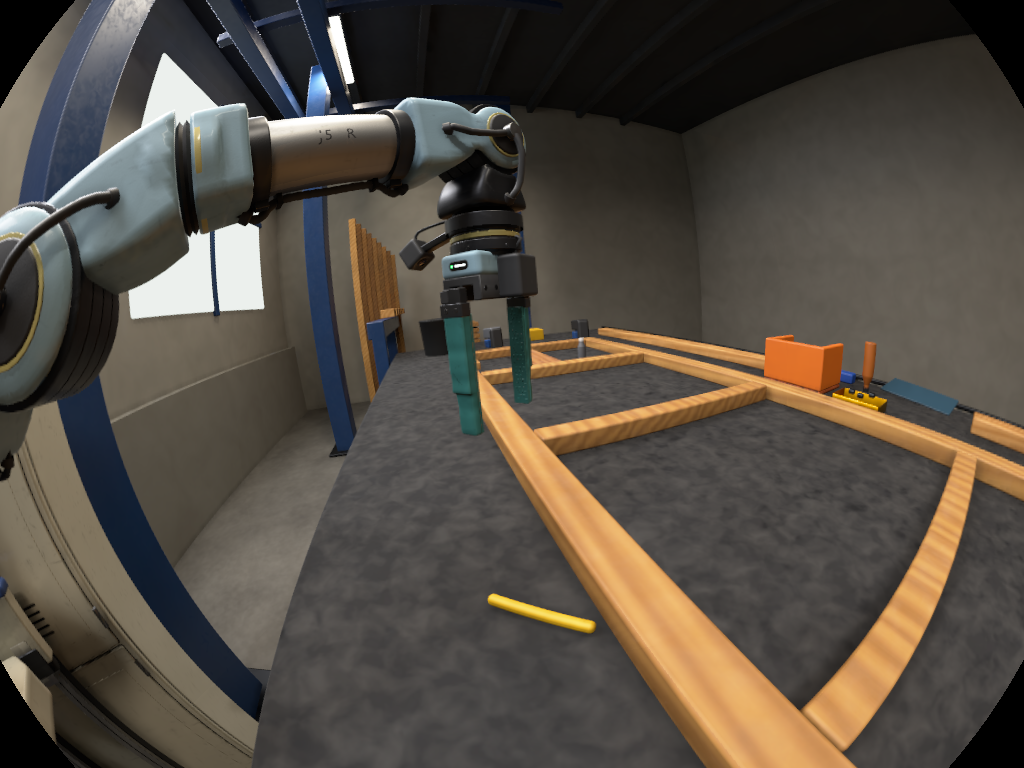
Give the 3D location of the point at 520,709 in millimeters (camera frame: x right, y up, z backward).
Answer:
(9, -358, -268)

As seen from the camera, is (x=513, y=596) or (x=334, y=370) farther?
(x=334, y=370)

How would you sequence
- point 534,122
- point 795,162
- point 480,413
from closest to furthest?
point 480,413
point 795,162
point 534,122

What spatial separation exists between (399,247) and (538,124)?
309.3 centimetres

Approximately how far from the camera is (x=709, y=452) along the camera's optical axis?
0.800 metres

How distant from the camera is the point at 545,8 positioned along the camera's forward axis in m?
1.697

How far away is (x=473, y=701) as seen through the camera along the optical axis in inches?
11.03

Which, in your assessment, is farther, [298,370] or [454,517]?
[298,370]

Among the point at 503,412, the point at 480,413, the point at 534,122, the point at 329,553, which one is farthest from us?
the point at 534,122

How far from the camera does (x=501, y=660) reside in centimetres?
34.0

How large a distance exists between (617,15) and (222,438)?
590.9 centimetres

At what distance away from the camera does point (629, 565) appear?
41.0cm

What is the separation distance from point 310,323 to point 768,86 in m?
7.961

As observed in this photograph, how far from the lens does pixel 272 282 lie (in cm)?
398.8

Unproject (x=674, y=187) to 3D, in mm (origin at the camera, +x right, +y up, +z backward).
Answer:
(3121, 3774, -5500)

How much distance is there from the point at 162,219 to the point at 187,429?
2.883 metres

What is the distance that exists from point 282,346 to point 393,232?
231.0cm

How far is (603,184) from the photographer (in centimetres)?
516.8

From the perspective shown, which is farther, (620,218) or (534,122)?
(620,218)

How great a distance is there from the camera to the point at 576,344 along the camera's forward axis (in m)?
2.572

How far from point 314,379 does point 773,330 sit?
728.4 cm

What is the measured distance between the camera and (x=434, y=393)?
65.18 inches

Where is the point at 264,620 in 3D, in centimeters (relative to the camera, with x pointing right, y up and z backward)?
(-119.0, -113.7, -111.2)
